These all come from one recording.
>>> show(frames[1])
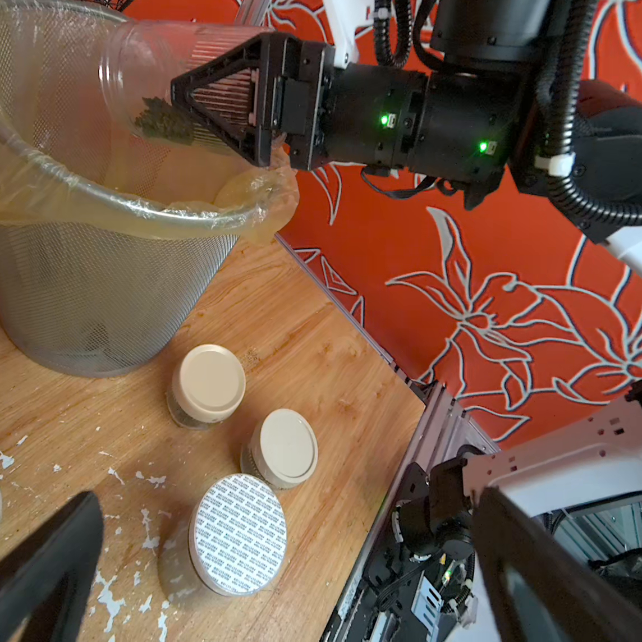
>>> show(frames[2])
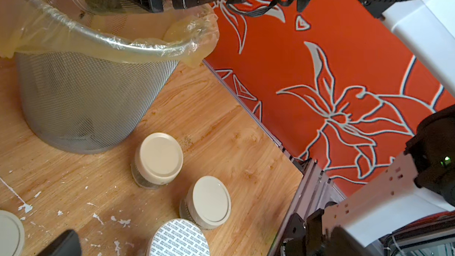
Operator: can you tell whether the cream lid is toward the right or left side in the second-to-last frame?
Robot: left
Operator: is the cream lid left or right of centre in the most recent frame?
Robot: left
